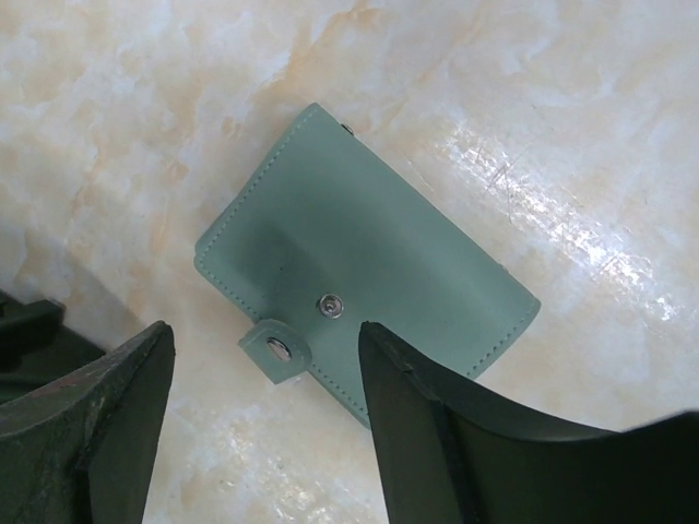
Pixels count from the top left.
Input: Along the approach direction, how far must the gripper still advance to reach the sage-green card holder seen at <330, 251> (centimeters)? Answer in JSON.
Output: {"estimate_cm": 2.9}
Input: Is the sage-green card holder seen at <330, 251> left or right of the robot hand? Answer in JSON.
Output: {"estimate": "right"}
